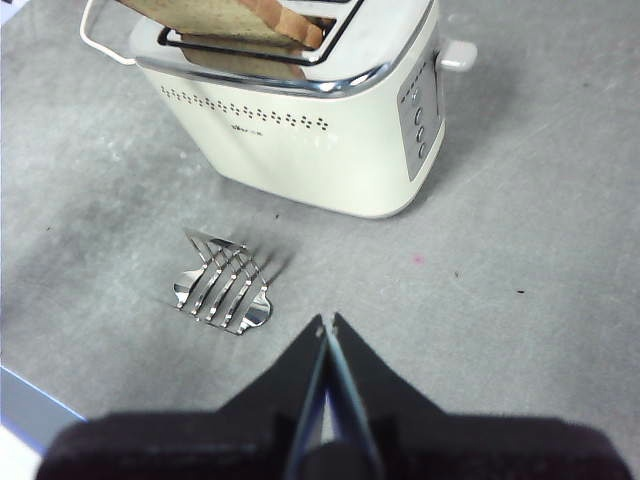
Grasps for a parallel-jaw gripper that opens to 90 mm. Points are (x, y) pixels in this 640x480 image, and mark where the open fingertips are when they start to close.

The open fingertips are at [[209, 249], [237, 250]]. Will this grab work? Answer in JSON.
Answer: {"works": false, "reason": "too_narrow"}

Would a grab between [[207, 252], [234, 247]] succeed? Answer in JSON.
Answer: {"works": false, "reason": "finger_hits_object"}

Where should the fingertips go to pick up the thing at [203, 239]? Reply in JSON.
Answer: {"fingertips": [[215, 263], [231, 237]]}

